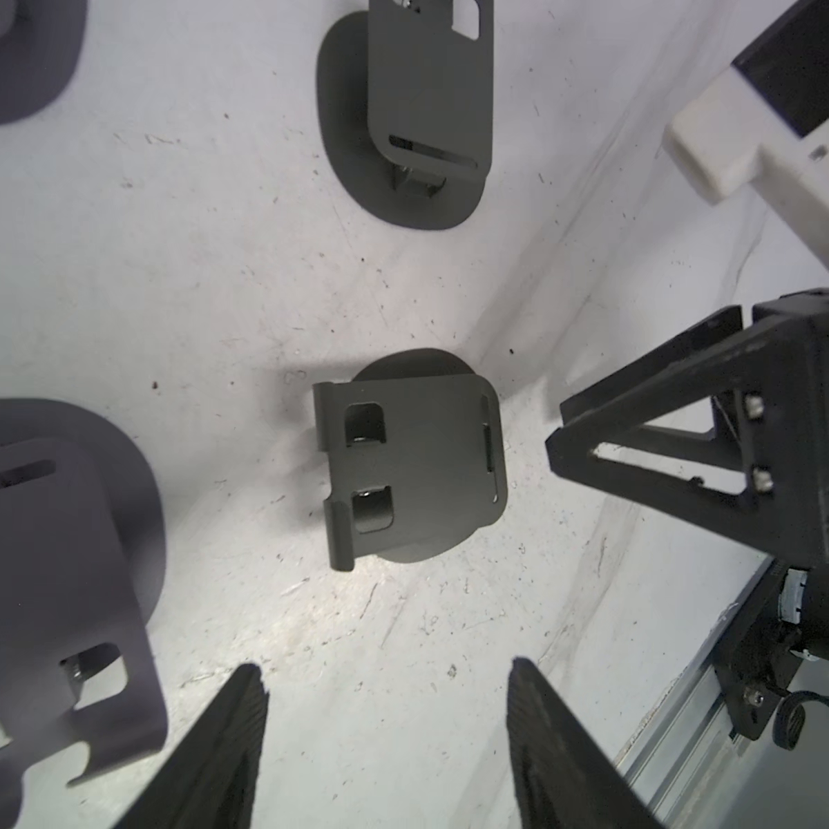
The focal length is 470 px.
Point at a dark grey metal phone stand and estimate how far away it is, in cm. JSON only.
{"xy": [405, 76], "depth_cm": 16.8}
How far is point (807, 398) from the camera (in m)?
0.125
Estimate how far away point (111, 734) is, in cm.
12.3
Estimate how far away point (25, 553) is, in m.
0.118
